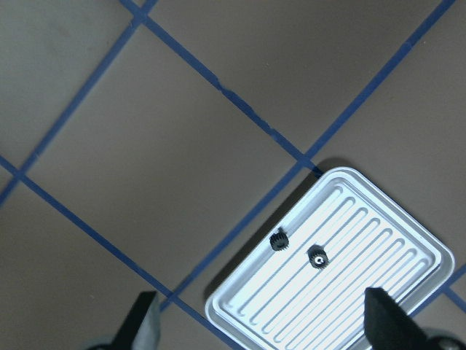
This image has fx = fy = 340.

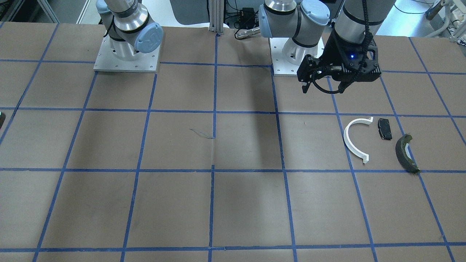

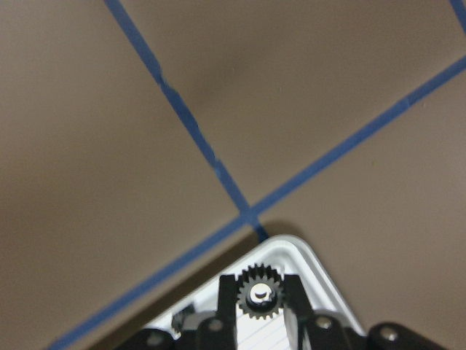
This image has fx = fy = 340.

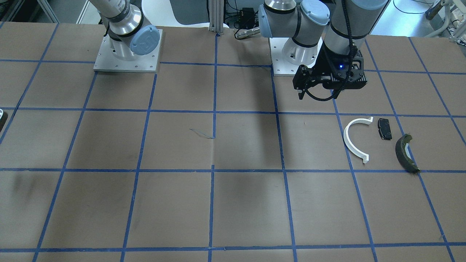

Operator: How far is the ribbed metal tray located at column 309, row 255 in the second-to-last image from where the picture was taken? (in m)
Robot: around 0.289 metres
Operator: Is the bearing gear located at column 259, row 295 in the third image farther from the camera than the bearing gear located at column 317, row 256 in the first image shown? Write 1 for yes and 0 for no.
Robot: 0
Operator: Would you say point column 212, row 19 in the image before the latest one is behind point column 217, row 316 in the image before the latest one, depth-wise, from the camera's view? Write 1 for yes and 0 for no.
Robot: 1
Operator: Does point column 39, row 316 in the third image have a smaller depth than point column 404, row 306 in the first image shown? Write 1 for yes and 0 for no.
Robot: 1
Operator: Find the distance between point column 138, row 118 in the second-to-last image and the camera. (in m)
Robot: around 0.268 metres
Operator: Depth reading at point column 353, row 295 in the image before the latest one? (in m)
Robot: around 0.304 metres
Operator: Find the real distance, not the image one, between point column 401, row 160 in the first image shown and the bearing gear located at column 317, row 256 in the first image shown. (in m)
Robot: around 0.147 metres
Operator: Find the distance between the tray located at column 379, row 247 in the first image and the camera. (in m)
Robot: around 0.406 metres
